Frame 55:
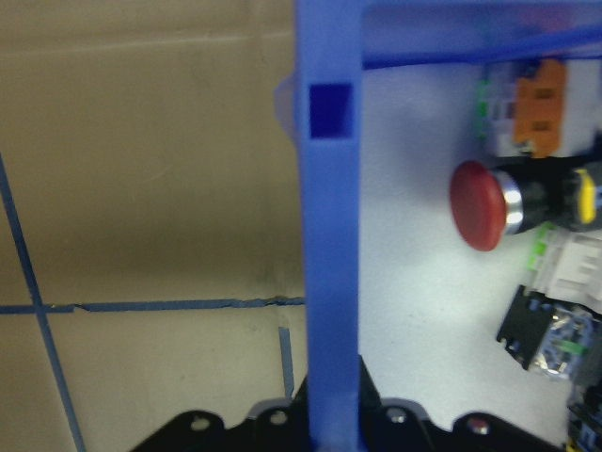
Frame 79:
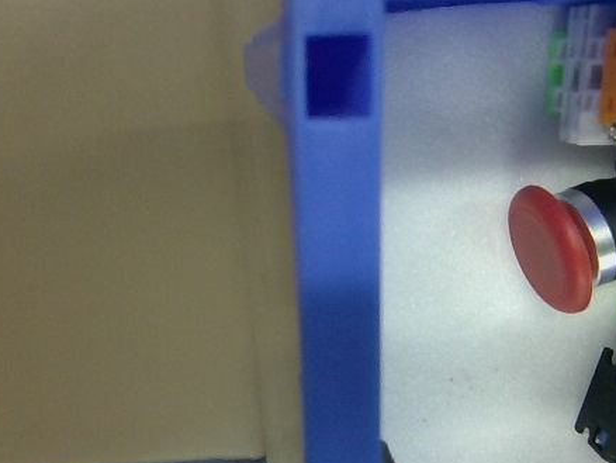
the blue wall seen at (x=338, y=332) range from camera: 3.8 in
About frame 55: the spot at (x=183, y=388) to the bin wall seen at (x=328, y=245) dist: 16.2 in
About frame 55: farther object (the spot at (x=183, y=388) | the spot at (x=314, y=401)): the spot at (x=183, y=388)
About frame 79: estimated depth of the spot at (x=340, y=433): 3.9 in
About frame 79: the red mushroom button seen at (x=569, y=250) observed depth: 9.9 in
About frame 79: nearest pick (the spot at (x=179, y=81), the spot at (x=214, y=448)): the spot at (x=179, y=81)
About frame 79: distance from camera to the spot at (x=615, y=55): 9.6 in
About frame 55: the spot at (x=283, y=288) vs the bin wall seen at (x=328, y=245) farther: the spot at (x=283, y=288)
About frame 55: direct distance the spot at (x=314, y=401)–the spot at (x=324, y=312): 0.9 in
